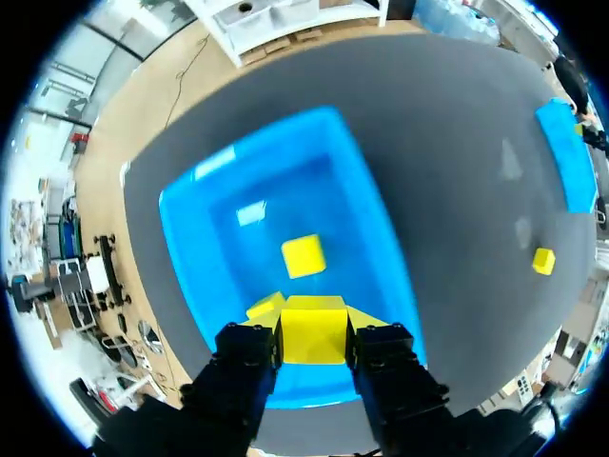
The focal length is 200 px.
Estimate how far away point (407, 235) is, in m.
0.187
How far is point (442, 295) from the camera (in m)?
0.183
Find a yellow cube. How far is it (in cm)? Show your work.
Position in the image: (303, 254)
Opposite edges: (284, 261), (322, 251)
Apparent size = √((322 − 284)² + (261 − 251)²) = 39 px
Real size ≈ 3.4 cm
Depth = focal length × real size / apparent size = 200 × 3.4 / 39 = 17.4 cm
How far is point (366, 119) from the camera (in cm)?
18.9
